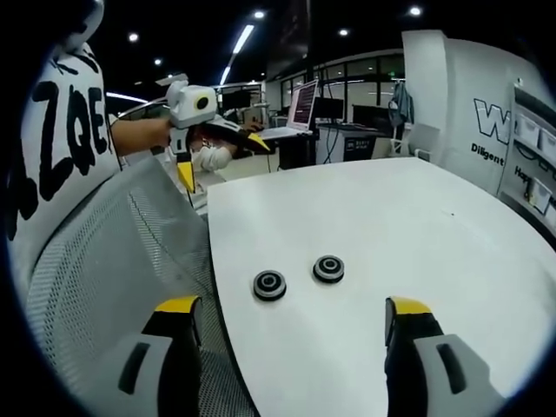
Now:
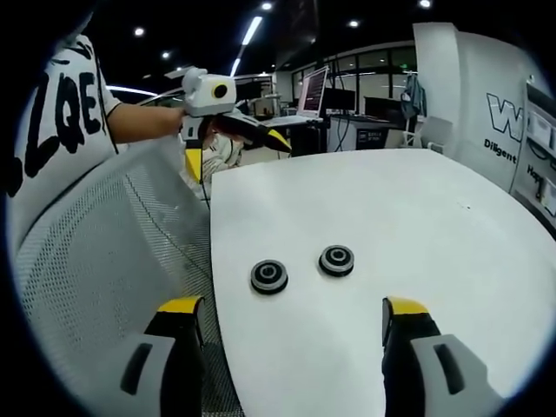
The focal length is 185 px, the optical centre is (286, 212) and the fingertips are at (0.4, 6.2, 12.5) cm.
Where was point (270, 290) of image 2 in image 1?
[271, 297]
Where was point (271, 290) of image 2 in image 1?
[272, 297]
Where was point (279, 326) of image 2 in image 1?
[281, 328]
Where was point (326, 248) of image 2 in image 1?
[319, 258]
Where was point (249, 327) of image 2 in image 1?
[255, 331]
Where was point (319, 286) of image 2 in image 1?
[314, 292]
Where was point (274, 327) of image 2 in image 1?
[277, 329]
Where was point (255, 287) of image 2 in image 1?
[258, 295]
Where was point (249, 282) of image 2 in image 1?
[252, 291]
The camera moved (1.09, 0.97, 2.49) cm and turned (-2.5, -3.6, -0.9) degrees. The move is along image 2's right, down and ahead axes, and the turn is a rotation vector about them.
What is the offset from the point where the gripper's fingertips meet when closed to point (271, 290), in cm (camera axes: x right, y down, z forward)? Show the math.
Match in image 1: (272, 297)
Lens distortion: too large to triangulate
Depth by eye ~ 18.9 cm
Right of the camera ~ -1.7 cm
Down from the camera ~ 8.6 cm
Offset = (right, down, depth) - fingertips = (-1.7, 8.6, 18.9) - (0.4, 6.2, 12.5) = (-2.1, 2.4, 6.4) cm
Would the fingertips close on that exact spot? no
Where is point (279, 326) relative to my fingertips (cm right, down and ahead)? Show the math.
Match in image 1: (281, 328)
Lens distortion: significant, but it mostly cancels in the depth
With the camera's turn undone = (281, 328) rotated by (2.5, 3.6, 0.9) degrees = (291, 317)
Shift in x = 291 - 279 = 12 px
Pixels from centre = 291 - 286 = 5 px
Depth = (focal length * move right - pixels from centre * move ahead) / shift = (185 * 1.09 - 5 * 2.49) / 12 = (201.65 - 12.45) / 12 = 189.2 / 12 = 15.8 cm
Right of the camera ~ -0.8 cm
Down from the camera ~ 11.3 cm
Offset = (right, down, depth) - fingertips = (-0.8, 11.3, 15.8) - (0.4, 6.2, 12.5) = (-1.2, 5.1, 3.3) cm
Would the fingertips close on that exact spot? no
